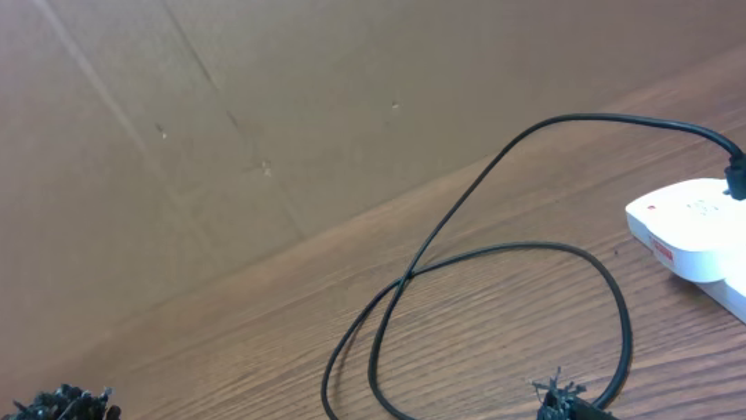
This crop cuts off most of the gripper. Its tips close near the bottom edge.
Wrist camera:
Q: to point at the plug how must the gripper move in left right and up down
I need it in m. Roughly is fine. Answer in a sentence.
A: Move the gripper 0.22 m to the right and 0.01 m up.
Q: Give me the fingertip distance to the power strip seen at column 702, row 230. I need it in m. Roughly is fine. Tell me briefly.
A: 0.27 m away.
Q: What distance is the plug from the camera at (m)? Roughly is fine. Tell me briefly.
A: The camera is 0.24 m from the plug.
